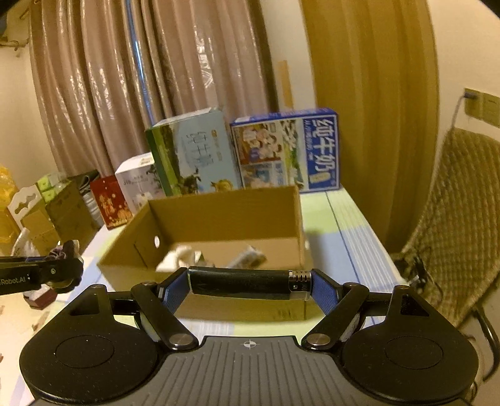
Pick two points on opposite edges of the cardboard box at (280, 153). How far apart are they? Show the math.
Physical size ≈ 27.0 cm
Endpoints: (237, 157), (338, 148)
Size in pixels = √((338 − 237)² + (157 − 148)²) = 101 px
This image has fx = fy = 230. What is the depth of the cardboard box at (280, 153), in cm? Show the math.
Distance = focal length × physical size / size in pixels = 230 × 27.0 / 101 = 61.5 cm
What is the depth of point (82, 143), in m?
1.40
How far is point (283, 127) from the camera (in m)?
0.56
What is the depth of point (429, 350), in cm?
4.2
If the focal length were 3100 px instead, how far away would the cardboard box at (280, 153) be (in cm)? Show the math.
Distance = focal length × physical size / size in pixels = 3100 × 27.0 / 101 = 828.7 cm
